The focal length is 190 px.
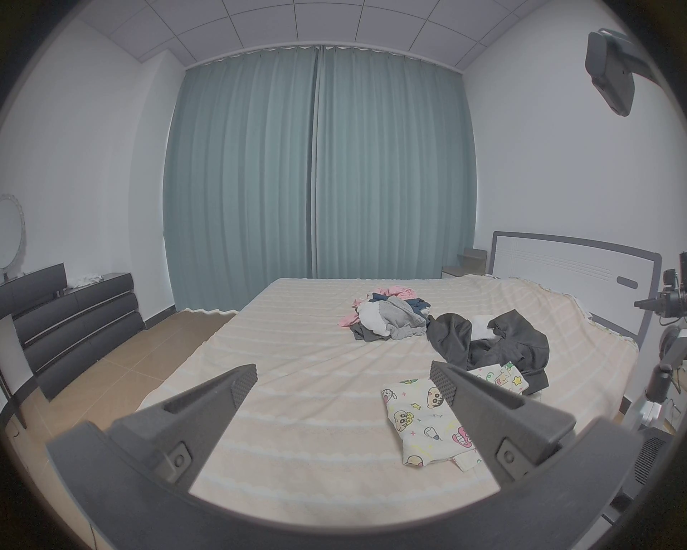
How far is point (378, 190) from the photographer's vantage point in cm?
158.9

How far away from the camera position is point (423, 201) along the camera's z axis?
5.406 feet

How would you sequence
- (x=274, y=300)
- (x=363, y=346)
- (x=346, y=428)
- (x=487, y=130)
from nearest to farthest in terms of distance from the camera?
(x=346, y=428)
(x=363, y=346)
(x=274, y=300)
(x=487, y=130)

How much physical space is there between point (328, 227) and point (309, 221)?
182mm

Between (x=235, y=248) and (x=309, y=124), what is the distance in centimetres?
133.9

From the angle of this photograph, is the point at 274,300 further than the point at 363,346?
Yes

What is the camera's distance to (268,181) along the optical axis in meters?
1.490

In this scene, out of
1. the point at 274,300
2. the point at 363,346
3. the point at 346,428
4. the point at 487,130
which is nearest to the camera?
the point at 346,428

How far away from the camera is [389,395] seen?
34.9 cm

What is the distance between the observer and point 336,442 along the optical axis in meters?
0.272

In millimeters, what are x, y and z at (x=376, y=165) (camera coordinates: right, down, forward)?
(308, -997, 1537)

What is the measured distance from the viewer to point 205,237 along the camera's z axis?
154.3 centimetres

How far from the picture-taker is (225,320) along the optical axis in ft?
5.292

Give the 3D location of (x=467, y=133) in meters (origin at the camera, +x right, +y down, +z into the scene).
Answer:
(1.382, -1.568, 1.501)

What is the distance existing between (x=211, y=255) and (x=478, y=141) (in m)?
3.045

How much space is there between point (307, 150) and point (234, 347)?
162.3cm

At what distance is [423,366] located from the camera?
1.579 ft

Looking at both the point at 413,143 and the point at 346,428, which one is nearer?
the point at 346,428

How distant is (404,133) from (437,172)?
504 millimetres

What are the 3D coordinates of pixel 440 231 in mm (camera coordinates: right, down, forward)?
(989, -445, 1739)

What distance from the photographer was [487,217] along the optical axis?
1.552 metres

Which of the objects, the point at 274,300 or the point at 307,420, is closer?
the point at 307,420

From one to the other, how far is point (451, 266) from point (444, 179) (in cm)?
93.0
